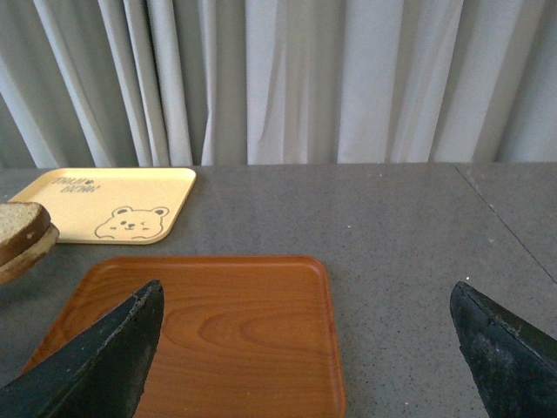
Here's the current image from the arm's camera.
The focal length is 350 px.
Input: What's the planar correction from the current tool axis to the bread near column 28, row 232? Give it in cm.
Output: left by 28.7 cm; down by 14.1 cm
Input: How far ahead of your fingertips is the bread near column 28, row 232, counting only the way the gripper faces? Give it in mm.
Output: 243 mm
